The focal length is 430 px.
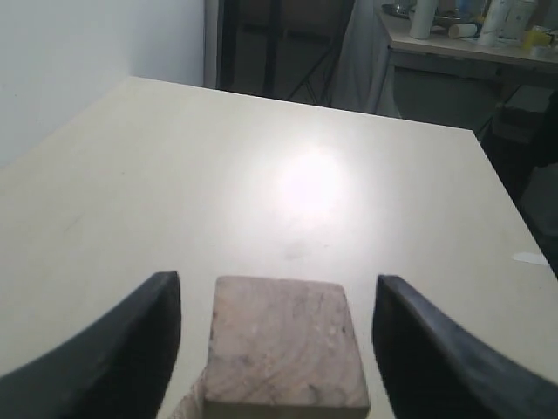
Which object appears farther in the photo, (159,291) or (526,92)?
(526,92)

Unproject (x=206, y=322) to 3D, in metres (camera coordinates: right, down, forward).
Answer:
(-0.064, 0.120, 0.389)

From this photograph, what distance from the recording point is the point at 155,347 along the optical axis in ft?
0.322

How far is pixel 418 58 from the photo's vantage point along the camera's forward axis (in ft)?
5.430

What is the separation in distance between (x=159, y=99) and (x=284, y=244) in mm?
435

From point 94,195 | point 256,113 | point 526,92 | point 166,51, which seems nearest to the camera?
point 94,195

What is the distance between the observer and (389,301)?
0.346 ft

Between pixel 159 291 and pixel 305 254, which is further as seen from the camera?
pixel 305 254

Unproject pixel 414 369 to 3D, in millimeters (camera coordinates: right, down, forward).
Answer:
(29, 38, 91)

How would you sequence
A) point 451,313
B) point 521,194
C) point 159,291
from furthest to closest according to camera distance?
1. point 521,194
2. point 451,313
3. point 159,291

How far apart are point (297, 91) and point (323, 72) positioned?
214mm

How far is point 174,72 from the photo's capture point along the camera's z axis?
1.150 meters

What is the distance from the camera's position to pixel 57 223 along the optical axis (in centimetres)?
47.3

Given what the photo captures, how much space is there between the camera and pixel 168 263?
44.5cm

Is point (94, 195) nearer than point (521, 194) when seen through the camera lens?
Yes

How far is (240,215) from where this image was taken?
528 millimetres

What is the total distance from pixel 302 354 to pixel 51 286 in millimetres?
369

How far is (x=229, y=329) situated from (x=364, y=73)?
7.676ft

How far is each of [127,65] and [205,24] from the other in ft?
1.994

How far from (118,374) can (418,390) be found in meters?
0.059

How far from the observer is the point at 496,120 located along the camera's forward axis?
2.266 meters

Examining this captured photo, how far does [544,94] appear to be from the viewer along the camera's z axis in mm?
2317

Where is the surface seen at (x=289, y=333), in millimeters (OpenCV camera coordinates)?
(3, 37, 110)
